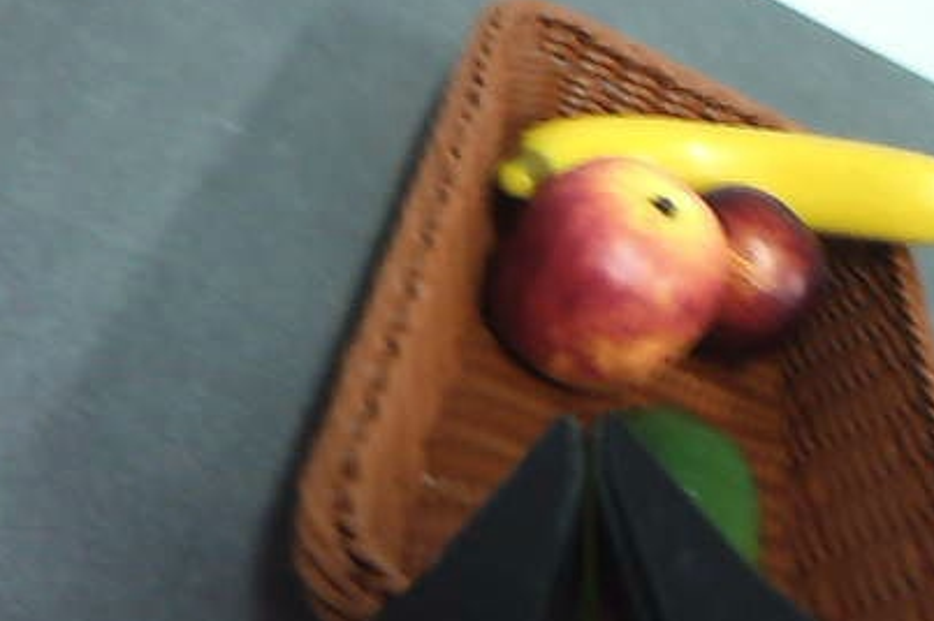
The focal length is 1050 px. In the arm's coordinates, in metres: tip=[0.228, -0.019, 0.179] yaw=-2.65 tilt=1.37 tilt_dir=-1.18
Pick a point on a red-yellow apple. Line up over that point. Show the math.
Red-yellow apple: at (608, 269)
Going straight down, the gripper lands: below the image
Gap right in the image ≈ 0.048 m
Gap up in the image ≈ 0.159 m
Image right, in the arm's axes = (cos(yaw), sin(yaw)) = (cos(-2.65), sin(-2.65)) = (-0.882, -0.472)
Image up, in the arm's axes = (-sin(yaw), cos(yaw)) = (0.472, -0.882)
Move = gap right × image right + gap up × image up = 0.048 × (-0.882, -0.472) + 0.159 × (0.472, -0.882) = (0.033, -0.163) m
Target = tip + move = (0.228, -0.019) + (0.033, -0.163) = (0.261, -0.182) m
Distance to move = √(0.033² + (-0.163)²) = 0.166 m
Already lined up (within 0.02 m)? 0.166 ≥ 0.02, so no
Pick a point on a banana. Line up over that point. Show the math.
Banana: at (782, 177)
Going straight down, the gripper lands: below the image
Gap right in the image ≈ 0.120 m
Gap up in the image ≈ 0.252 m
Image right, in the arm's axes = (cos(yaw), sin(yaw)) = (cos(-2.65), sin(-2.65)) = (-0.882, -0.472)
Image up, in the arm's axes = (-sin(yaw), cos(yaw)) = (0.472, -0.882)
Move = gap right × image right + gap up × image up = 0.120 × (-0.882, -0.472) + 0.252 × (0.472, -0.882) = (0.013, -0.279) m
Target = tip + move = (0.228, -0.019) + (0.013, -0.279) = (0.241, -0.298) m
Distance to move = √(0.013² + (-0.279)²) = 0.279 m
Already lined up (within 0.02 m)? 0.279 ≥ 0.02, so no
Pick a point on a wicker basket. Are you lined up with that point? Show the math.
Wicker basket: at (390, 404)
Going straight down, the gripper lands: below the image
Gap right in the image ≈ -0.004 m
Gap up in the image ≈ 0.092 m
Image right, in the arm's axes = (cos(yaw), sin(yaw)) = (cos(-2.65), sin(-2.65)) = (-0.882, -0.472)
Image up, in the arm's axes = (-sin(yaw), cos(yaw)) = (0.472, -0.882)
Move = gap right × image right + gap up × image up = -0.004 × (-0.882, -0.472) + 0.092 × (0.472, -0.882) = (0.047, -0.079) m
Target = tip + move = (0.228, -0.019) + (0.047, -0.079) = (0.275, -0.098) m
Distance to move = √(0.047² + (-0.079)²) = 0.092 m
Lined up (within 0.02 m)? 0.092 ≥ 0.02, so no
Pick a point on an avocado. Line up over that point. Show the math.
Avocado: at (710, 478)
Going straight down, the gripper lands: below the image
Gap right in the image ≈ 0.077 m
Gap up in the image ≈ 0.096 m
Image right, in the arm's axes = (cos(yaw), sin(yaw)) = (cos(-2.65), sin(-2.65)) = (-0.882, -0.472)
Image up, in the arm's axes = (-sin(yaw), cos(yaw)) = (0.472, -0.882)
Move = gap right × image right + gap up × image up = 0.077 × (-0.882, -0.472) + 0.096 × (0.472, -0.882) = (-0.023, -0.121) m
Target = tip + move = (0.228, -0.019) + (-0.023, -0.121) = (0.205, -0.140) m
Distance to move = √((-0.023)² + (-0.121)²) = 0.123 m
Already lined up (within 0.02 m)? 0.123 ≥ 0.02, so no
